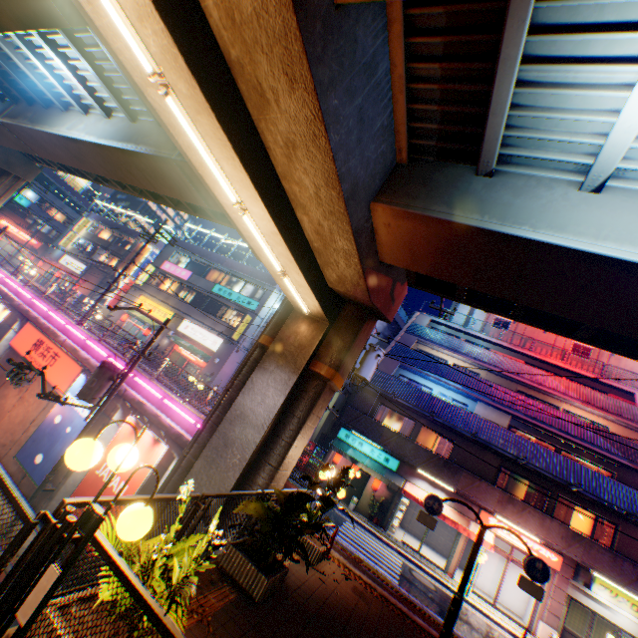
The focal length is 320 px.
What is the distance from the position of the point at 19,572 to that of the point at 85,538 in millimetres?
850

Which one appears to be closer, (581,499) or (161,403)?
(161,403)

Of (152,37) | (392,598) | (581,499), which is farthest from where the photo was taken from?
(581,499)

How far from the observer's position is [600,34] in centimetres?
411

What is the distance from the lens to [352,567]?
9828mm

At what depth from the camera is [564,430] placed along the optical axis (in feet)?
65.2

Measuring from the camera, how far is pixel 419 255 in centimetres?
755

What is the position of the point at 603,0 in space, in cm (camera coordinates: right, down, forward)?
(344, -385, 386)

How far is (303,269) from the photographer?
827 centimetres

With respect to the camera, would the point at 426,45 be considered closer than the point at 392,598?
Yes

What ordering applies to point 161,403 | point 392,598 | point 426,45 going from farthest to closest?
point 161,403, point 392,598, point 426,45

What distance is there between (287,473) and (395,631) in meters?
4.68

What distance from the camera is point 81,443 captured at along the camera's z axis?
290 centimetres

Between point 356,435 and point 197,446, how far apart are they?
13.6 m

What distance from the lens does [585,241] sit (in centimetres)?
522

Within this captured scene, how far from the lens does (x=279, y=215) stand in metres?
6.74

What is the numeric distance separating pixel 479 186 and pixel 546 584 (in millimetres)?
21023

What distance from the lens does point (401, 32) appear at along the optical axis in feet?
16.4

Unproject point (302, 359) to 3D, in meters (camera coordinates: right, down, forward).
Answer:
(-0.54, 1.33, 10.52)

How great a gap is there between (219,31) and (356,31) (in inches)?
73.5

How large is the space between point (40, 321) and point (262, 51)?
869 inches

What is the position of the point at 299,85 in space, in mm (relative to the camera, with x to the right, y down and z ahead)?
(-261, -3143, 4289)

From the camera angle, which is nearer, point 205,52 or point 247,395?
point 205,52
